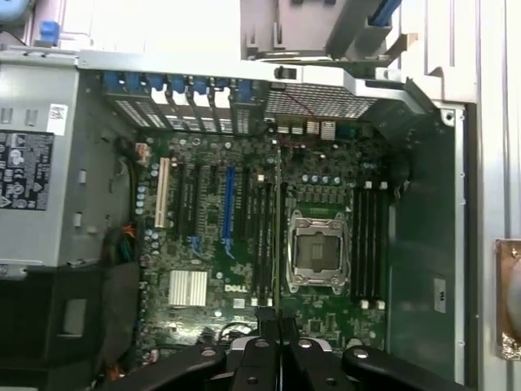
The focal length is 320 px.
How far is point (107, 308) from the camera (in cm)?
29.2
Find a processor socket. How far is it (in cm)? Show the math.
Location: (317, 240)
Endpoints: (317, 286), (320, 219)
Size in the image = √((320 − 317)² + (286 − 219)²) = 67 px
Physical size ≈ 8.4 cm
Depth = focal length × physical size ÷ size in the image = 320 × 8.4 ÷ 67 = 40.1 cm
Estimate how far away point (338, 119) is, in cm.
39.1
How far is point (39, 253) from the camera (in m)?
0.251
